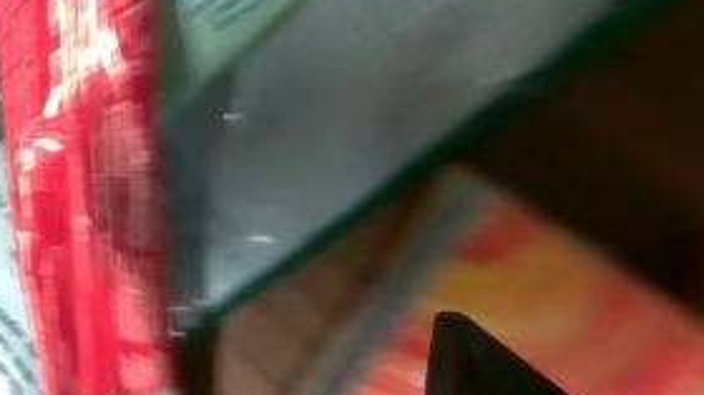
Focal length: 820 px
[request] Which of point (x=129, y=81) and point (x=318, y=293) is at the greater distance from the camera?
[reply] Point (x=318, y=293).
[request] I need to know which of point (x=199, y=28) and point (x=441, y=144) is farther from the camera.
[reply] Point (x=441, y=144).
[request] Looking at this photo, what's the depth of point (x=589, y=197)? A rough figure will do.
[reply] 172 mm.
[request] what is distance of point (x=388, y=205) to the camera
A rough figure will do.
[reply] 162 mm.
